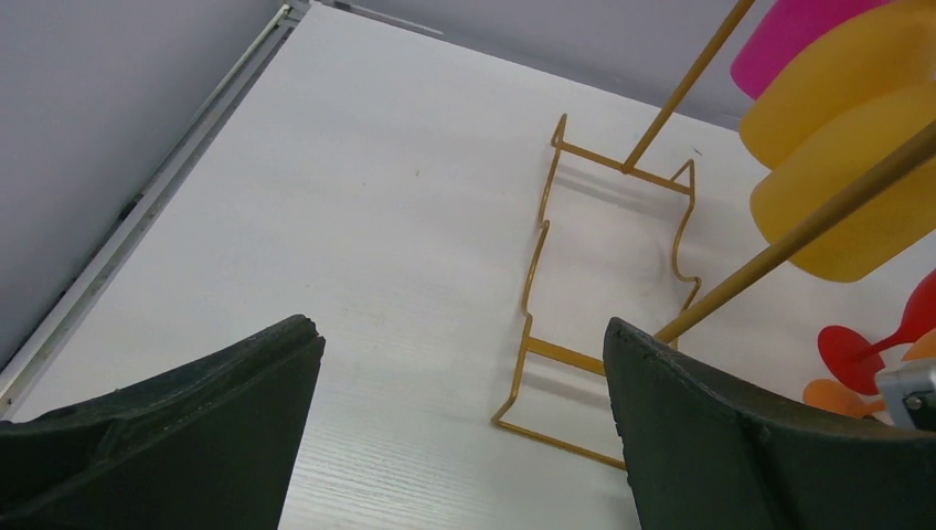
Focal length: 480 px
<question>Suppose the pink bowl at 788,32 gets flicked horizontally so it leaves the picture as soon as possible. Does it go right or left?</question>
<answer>Right.</answer>
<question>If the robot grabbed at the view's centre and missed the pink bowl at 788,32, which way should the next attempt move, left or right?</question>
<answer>Right.</answer>
